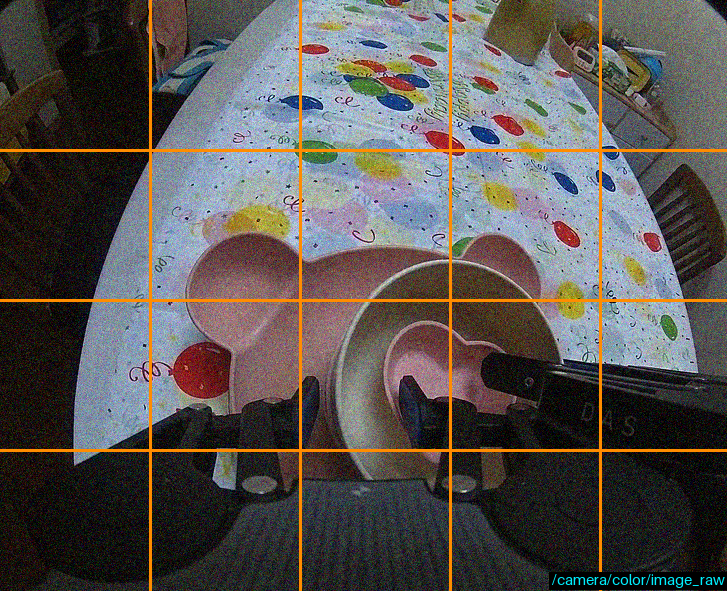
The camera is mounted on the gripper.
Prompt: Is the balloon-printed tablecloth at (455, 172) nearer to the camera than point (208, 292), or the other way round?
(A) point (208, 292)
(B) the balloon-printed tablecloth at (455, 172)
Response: (A)

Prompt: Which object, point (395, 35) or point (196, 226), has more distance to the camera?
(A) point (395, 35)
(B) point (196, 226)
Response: (A)

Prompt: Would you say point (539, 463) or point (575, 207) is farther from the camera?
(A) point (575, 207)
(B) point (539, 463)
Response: (A)

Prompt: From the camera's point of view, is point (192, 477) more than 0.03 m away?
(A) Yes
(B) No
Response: (A)

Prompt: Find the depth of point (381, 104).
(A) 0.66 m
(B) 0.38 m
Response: (B)

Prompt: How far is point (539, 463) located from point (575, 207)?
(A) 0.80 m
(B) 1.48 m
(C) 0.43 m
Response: (C)

